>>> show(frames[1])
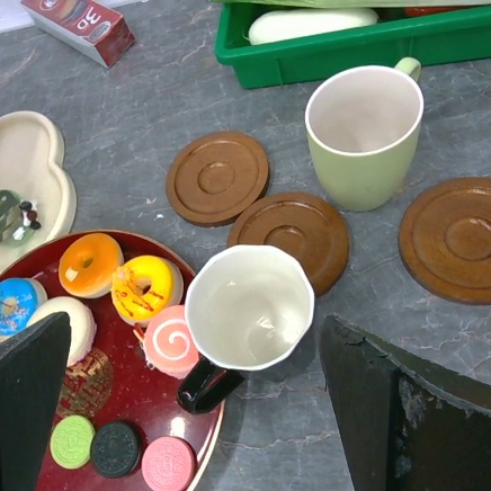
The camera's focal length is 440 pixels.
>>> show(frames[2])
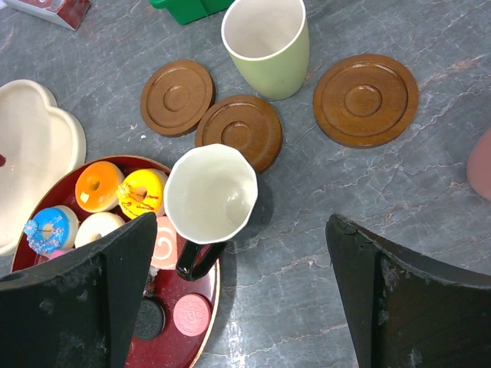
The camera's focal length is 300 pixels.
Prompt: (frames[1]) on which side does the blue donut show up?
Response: left

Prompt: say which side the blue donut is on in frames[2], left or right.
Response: left

